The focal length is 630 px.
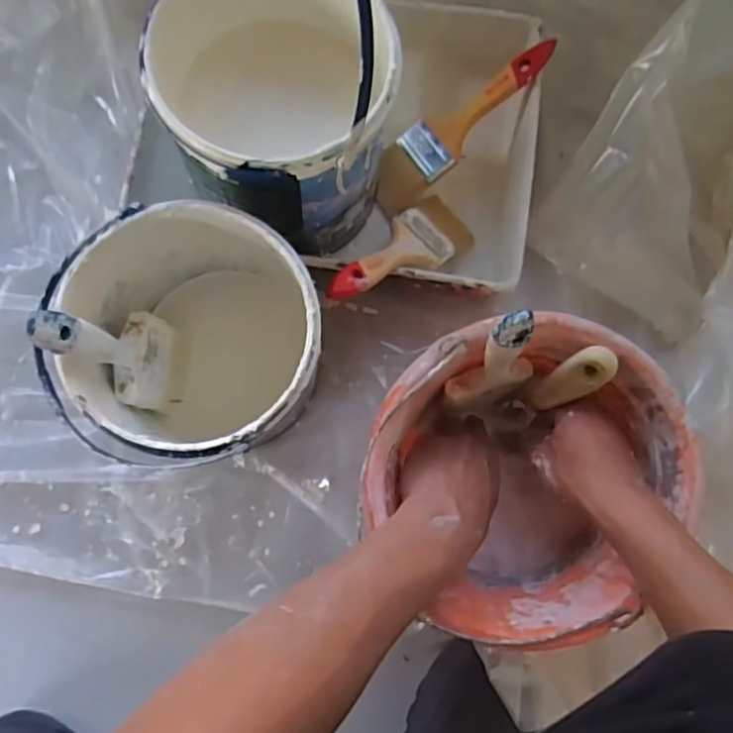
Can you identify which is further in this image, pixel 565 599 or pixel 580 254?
pixel 580 254

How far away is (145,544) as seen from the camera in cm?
59.7

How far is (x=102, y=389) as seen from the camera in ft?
1.653

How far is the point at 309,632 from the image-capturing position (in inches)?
12.60

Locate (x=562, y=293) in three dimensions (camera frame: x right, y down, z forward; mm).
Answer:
(195, -73, 633)

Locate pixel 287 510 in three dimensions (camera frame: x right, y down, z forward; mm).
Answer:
(-75, 137, 604)

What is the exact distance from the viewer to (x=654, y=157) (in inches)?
23.33

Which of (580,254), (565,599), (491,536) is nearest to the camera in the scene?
(565,599)

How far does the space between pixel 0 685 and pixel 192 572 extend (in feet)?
0.664

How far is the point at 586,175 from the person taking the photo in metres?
0.606

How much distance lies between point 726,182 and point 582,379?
0.320 m

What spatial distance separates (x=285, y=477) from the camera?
610mm

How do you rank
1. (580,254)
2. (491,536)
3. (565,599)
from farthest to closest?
(580,254) > (491,536) > (565,599)

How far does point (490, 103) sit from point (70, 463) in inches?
20.87

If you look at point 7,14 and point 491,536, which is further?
point 7,14

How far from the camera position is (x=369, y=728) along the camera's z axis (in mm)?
593

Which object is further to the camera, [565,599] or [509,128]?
[509,128]

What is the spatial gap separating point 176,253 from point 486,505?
0.335m

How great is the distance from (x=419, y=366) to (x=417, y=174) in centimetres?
23.6

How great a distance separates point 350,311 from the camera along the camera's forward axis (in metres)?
0.639

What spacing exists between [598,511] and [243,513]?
1.041 feet

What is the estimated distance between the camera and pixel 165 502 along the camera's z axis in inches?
23.59

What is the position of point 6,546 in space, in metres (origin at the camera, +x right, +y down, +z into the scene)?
(-0.334, 0.167, 0.589)
